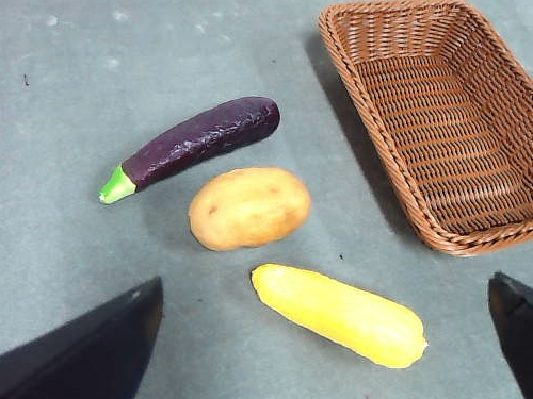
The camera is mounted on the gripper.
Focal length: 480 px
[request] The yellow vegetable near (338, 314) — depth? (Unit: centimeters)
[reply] 34.0 centimeters
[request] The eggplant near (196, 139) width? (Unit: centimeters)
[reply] 3.7 centimeters
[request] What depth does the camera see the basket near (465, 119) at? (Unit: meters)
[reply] 0.525 meters
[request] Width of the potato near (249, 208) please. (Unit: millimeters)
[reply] 61 millimeters
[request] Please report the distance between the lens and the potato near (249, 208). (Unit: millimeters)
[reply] 359 millimeters
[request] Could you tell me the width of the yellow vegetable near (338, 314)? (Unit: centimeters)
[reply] 4.2 centimeters
